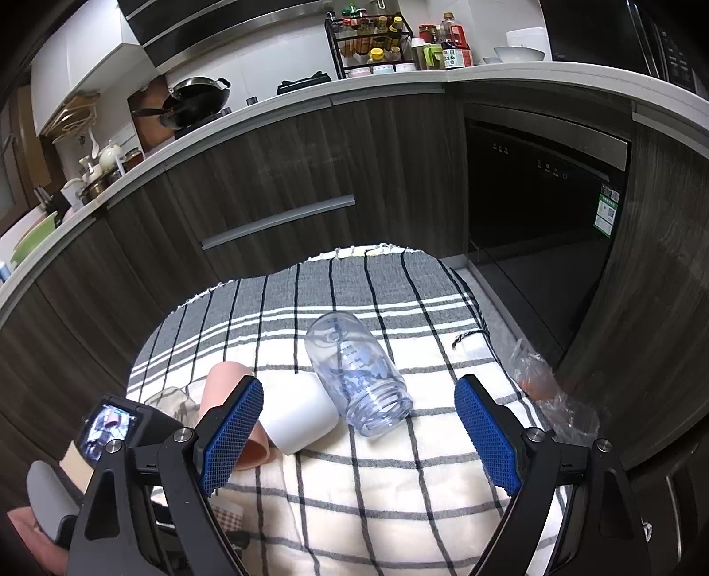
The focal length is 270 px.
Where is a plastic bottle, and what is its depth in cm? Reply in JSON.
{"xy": [360, 379], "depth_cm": 22.9}
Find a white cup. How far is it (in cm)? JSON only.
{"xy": [299, 413], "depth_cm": 21.7}
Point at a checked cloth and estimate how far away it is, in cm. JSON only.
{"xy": [407, 500], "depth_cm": 18.7}
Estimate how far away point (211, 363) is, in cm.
35.6
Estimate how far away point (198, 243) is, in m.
0.88
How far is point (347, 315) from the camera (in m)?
0.28
